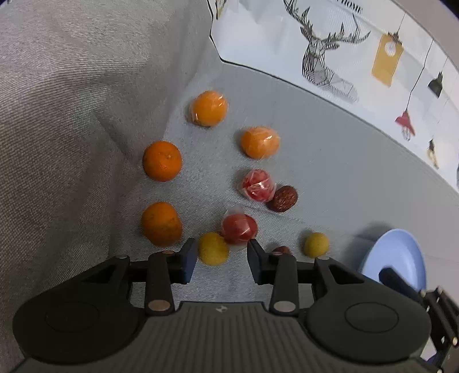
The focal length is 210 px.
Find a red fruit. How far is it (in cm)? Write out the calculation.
Location: (239, 228)
Endpoints: (222, 231), (257, 226)
Span in the image = sqrt((257 - 222)^2 + (231 - 226)^2) = 35 px
True span ≈ 3.1 cm
Depth = focal length * true span / span in the image = 210 * 3.1 / 35 = 18.6 cm
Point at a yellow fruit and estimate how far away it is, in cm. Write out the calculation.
Location: (214, 251)
Endpoints: (214, 232), (214, 265)
Span in the image = 265 - 232 = 33 px
True span ≈ 2.8 cm
Depth = focal length * true span / span in the image = 210 * 2.8 / 33 = 17.8 cm
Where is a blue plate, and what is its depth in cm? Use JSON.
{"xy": [397, 250], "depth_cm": 22.4}
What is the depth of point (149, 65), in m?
0.133
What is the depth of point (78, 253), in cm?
11.1
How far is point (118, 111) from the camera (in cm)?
12.1
